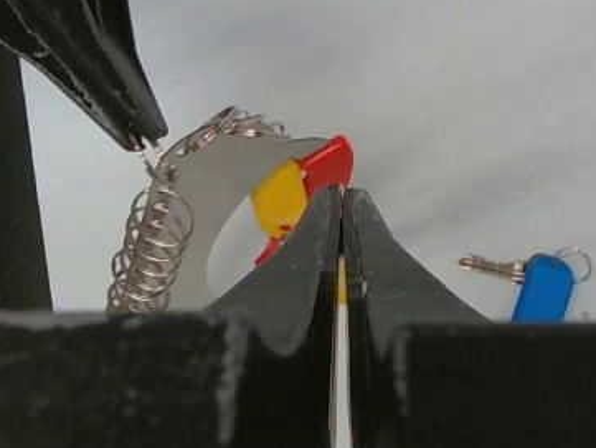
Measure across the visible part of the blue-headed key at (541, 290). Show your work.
Physical size ≈ 2.2 cm
Edges: (522, 285), (569, 299)
Size in the image = √((569 − 522)² + (299 − 285)²) = 49 px
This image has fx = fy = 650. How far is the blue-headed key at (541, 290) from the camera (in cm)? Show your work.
Depth = focal length × physical size / size in the image = 650 × 2.2 / 49 = 29.2 cm
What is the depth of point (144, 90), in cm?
19.8
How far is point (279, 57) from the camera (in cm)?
40.2
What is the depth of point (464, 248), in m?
0.33
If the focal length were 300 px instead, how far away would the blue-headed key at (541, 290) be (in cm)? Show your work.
Depth = focal length × physical size / size in the image = 300 × 2.2 / 49 = 13.5 cm
